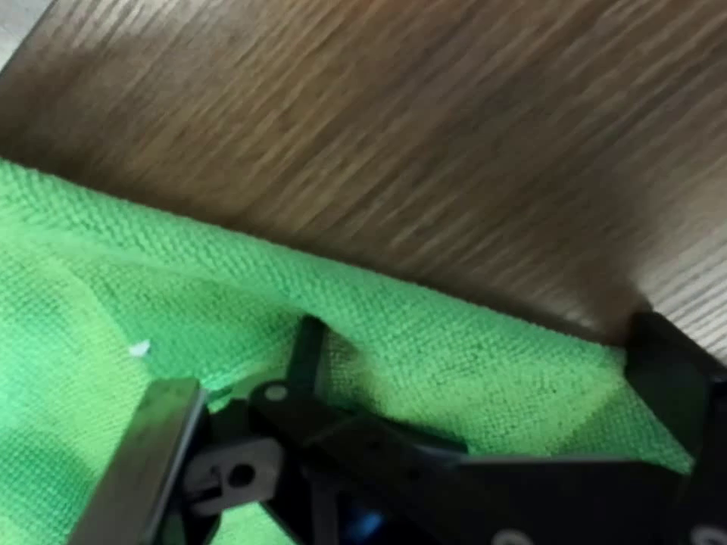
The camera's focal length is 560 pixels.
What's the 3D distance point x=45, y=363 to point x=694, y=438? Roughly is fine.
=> 17 centimetres
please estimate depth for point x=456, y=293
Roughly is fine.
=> 15 centimetres
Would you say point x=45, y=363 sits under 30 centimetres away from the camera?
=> yes
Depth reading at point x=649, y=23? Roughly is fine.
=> 12 centimetres
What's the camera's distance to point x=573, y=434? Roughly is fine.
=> 15 centimetres
